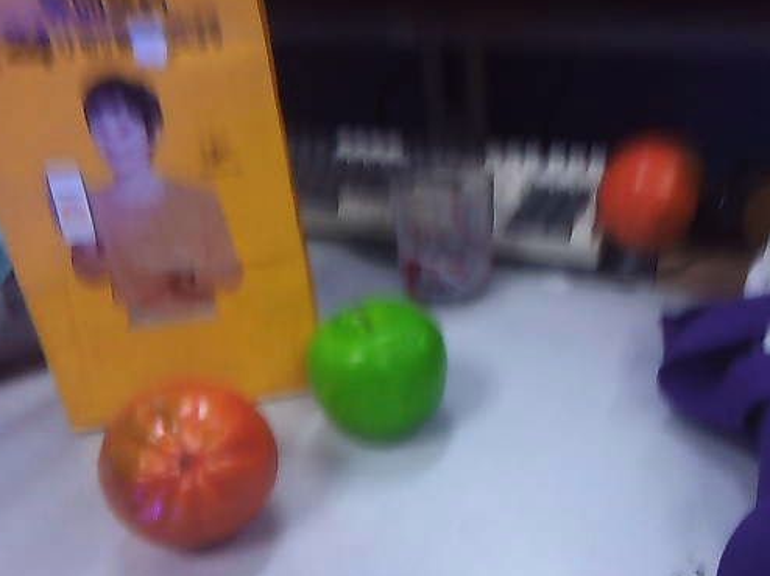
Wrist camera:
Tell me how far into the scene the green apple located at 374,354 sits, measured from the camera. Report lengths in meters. The depth is 0.372 meters.
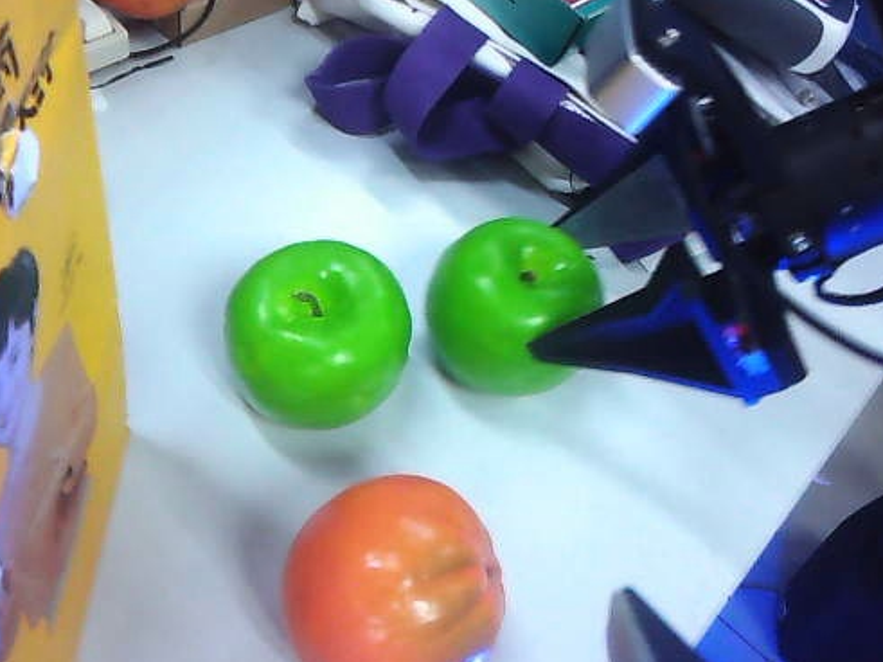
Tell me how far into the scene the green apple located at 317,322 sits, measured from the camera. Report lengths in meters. The depth is 0.322 meters.
